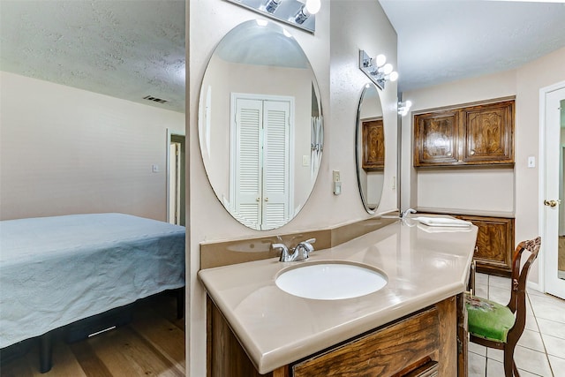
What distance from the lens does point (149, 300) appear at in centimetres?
227

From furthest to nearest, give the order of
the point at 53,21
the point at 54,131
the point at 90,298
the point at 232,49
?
1. the point at 54,131
2. the point at 53,21
3. the point at 90,298
4. the point at 232,49

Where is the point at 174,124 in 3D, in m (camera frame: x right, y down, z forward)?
(-1.69, -1.01, 3.95)

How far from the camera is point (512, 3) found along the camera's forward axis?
73.9 inches

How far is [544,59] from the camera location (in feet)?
8.67

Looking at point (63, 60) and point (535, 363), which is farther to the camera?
point (63, 60)

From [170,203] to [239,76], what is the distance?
11.0ft

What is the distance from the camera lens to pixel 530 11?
197 cm

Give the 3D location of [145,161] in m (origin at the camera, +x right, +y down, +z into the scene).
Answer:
(-2.00, -0.40, 3.67)

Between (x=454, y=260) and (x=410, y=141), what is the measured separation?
9.85 ft

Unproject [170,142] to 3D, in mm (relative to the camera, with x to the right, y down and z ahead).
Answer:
(-1771, -728, 4000)

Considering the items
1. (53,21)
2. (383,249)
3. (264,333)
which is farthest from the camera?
(53,21)

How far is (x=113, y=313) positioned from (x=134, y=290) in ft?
1.36

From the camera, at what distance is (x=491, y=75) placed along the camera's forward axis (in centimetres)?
309

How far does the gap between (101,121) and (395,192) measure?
3.68 meters

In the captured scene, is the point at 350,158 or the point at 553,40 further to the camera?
the point at 553,40

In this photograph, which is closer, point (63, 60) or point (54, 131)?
point (63, 60)

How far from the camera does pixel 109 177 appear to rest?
11.1 feet

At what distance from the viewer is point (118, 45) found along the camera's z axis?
2145mm

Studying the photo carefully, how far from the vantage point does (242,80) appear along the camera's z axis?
3.52ft

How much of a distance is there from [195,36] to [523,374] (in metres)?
2.53

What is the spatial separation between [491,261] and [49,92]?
18.5ft

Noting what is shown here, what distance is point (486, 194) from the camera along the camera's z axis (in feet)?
10.9
